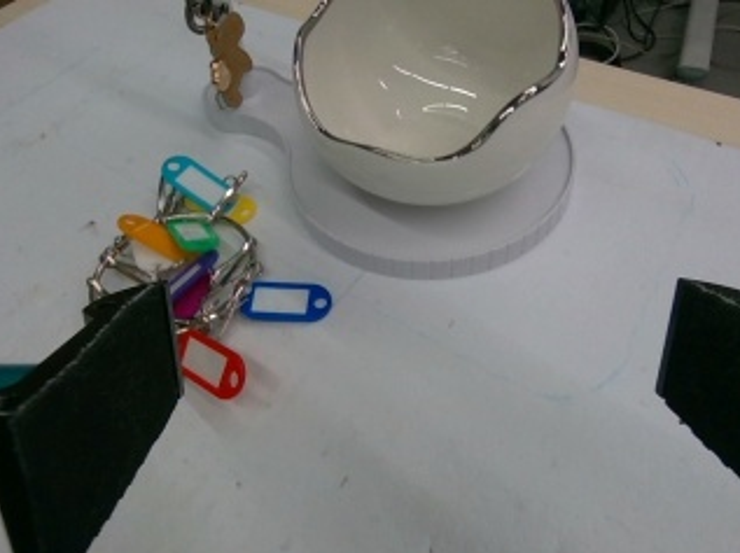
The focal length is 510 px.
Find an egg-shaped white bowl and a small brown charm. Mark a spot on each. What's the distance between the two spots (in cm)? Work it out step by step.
Egg-shaped white bowl: pixel (435, 78), depth ~ 28.8 cm
Small brown charm: pixel (232, 64), depth ~ 31.1 cm
Offset across the image ~ 12.3 cm
Depth offset = 31.1 - 28.8 = 2.3 cm
Total distance = sqrt(offset across the image**2 + depth offset**2) = sqrt(12.3**2 + 2.3**2) = 12.5 cm
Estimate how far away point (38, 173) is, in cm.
34.3
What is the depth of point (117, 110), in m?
0.377
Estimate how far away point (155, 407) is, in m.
0.081
